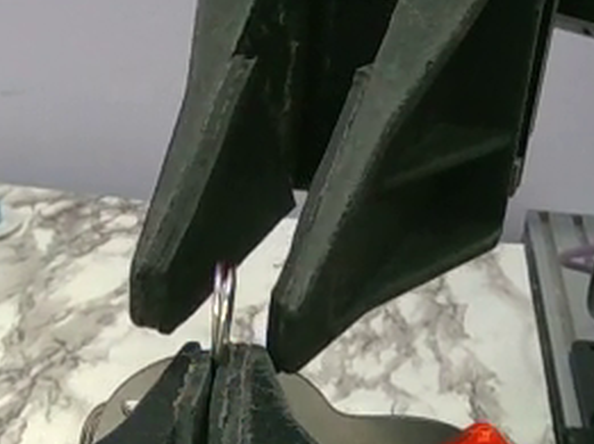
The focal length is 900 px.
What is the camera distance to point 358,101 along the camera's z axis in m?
0.155

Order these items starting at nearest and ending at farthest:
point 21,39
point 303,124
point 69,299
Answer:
1. point 303,124
2. point 69,299
3. point 21,39

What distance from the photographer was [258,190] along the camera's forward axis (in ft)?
0.596

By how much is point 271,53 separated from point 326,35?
27mm

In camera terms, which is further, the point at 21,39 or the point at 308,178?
the point at 21,39

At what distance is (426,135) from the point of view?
0.569 ft

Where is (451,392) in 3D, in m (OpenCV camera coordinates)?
(0.099, 0.110, 0.575)

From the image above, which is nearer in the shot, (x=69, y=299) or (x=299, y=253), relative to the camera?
(x=299, y=253)

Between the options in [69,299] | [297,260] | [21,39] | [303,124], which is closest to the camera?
[297,260]

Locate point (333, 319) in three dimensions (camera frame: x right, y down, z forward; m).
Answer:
(0.006, 0.016, 0.148)

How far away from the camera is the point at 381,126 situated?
15.1cm

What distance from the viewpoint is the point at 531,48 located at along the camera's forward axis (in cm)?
18.0

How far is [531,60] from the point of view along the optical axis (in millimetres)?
183

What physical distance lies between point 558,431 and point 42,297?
1.209ft

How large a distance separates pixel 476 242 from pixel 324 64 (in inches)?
2.03

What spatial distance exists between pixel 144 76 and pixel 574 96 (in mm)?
370

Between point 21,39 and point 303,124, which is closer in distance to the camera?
point 303,124

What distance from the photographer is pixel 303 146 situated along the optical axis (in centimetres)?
20.3

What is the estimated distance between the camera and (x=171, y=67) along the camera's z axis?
30.89 inches

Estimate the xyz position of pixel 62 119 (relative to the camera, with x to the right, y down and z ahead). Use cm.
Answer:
(-21.7, -9.4, 82.0)

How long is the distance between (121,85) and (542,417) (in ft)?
1.513

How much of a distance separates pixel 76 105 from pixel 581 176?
17.96 inches

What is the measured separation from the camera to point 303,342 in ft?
0.466
